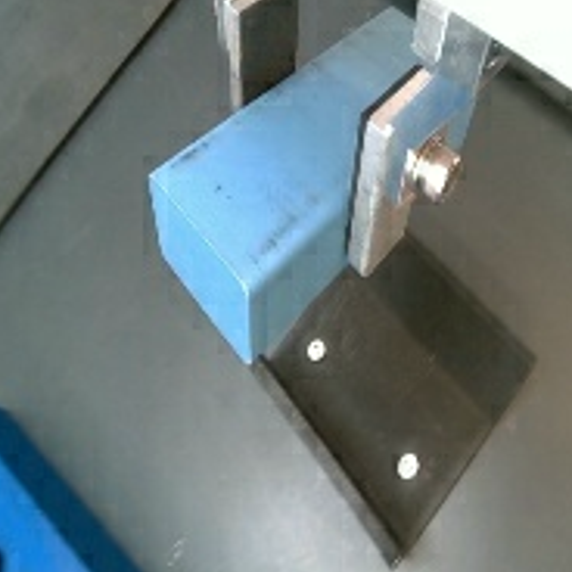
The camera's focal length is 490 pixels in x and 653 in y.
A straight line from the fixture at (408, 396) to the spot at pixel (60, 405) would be 254 mm long.
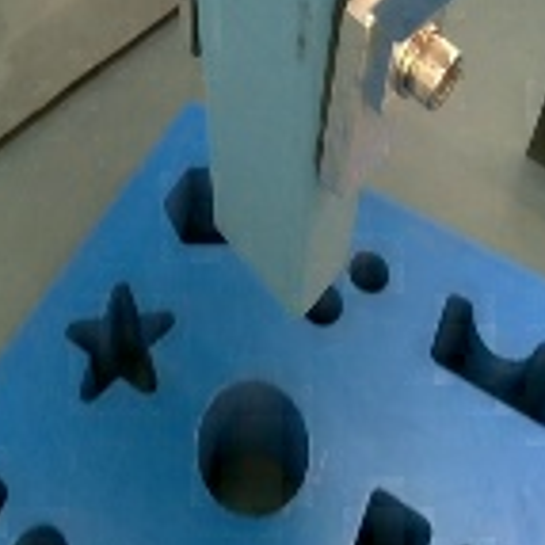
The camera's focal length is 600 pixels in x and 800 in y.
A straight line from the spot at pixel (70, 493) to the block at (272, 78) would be 145 mm long.
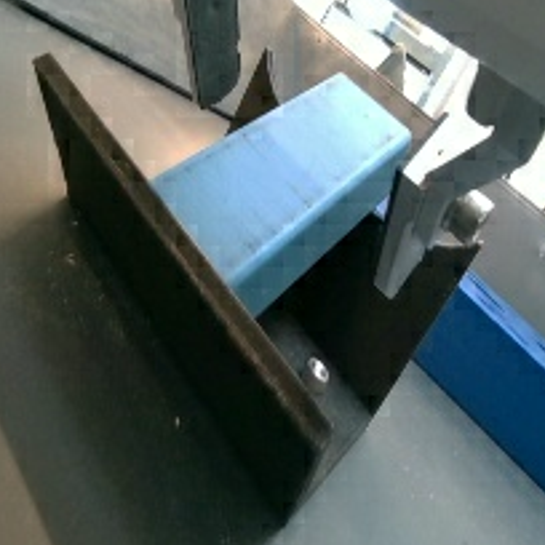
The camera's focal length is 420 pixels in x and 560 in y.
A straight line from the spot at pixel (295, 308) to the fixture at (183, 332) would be 86 mm long.
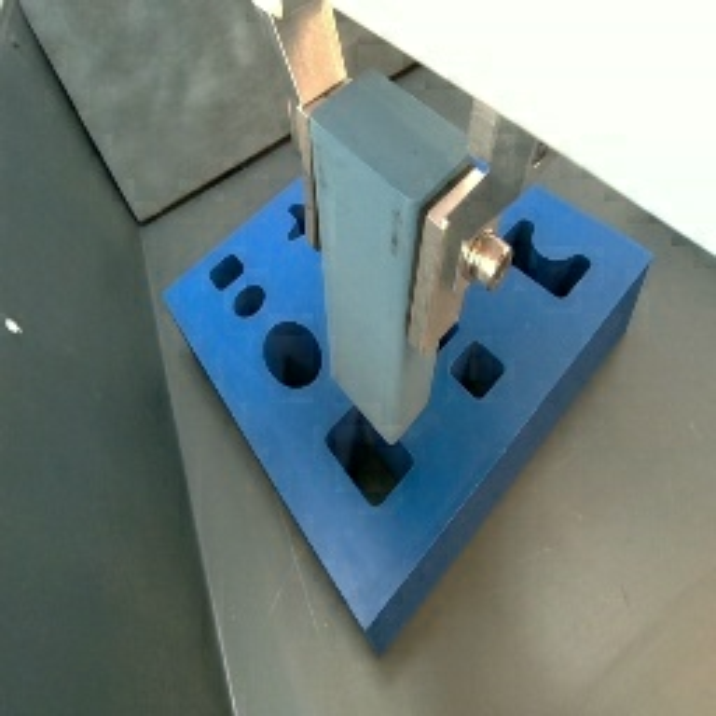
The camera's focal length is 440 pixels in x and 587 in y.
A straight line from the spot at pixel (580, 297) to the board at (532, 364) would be 47 mm long.
